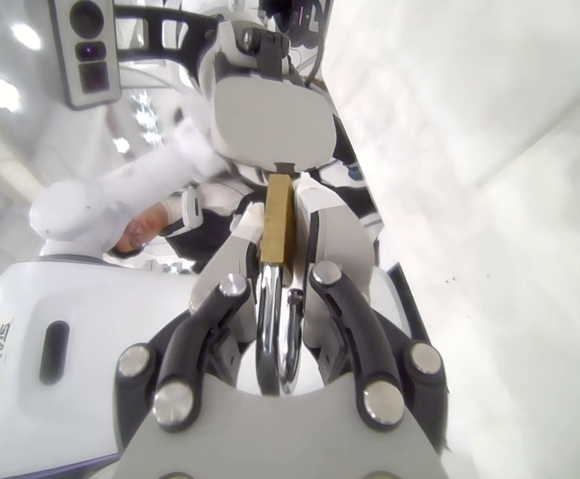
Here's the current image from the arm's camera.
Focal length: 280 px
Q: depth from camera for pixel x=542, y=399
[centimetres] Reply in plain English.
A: Roughly 17.3 cm from the viewpoint.
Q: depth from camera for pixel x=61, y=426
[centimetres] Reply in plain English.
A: Roughly 29.5 cm from the viewpoint.
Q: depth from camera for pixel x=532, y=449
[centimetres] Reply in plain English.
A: Roughly 18.2 cm from the viewpoint.
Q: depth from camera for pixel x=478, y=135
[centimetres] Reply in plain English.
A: Roughly 19.4 cm from the viewpoint.
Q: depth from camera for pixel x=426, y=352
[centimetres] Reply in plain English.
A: Roughly 7.5 cm from the viewpoint.
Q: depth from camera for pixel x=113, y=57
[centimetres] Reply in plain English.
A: Roughly 14.7 cm from the viewpoint.
